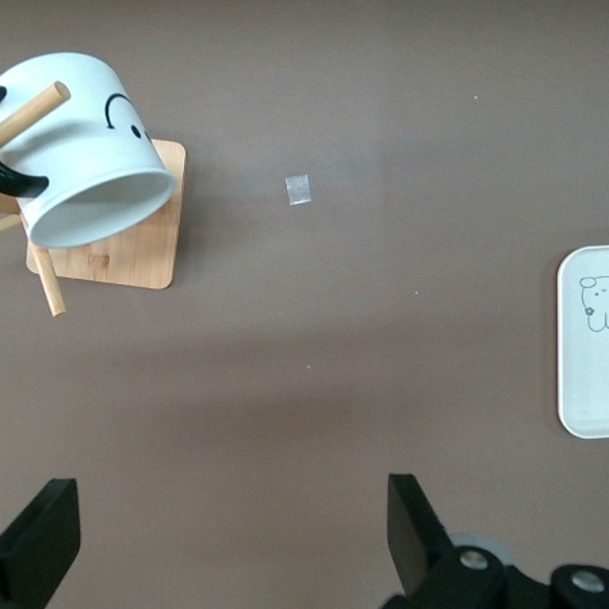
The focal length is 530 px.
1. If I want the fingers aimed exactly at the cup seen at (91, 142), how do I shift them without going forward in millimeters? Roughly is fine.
89 millimetres to the left, 132 millimetres up.
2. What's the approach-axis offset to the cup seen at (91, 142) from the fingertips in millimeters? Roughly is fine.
137 millimetres.
